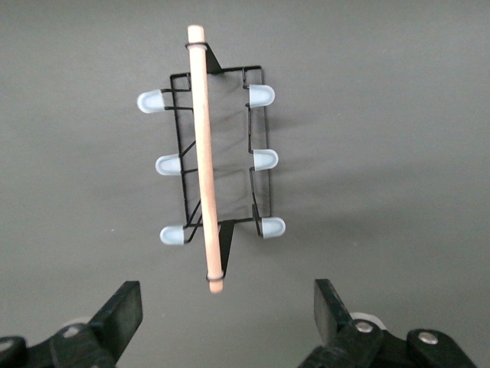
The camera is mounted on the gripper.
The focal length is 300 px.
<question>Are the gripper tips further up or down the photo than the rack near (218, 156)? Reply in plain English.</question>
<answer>The gripper tips are further down in the photo.</answer>
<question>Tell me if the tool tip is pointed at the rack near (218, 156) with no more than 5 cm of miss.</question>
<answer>no</answer>
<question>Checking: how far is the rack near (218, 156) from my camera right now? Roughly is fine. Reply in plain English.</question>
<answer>Looks like 45 cm.</answer>
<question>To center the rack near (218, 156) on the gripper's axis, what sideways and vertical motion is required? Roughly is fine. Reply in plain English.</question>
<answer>The gripper should go 3 cm to the left and 8 cm up.</answer>
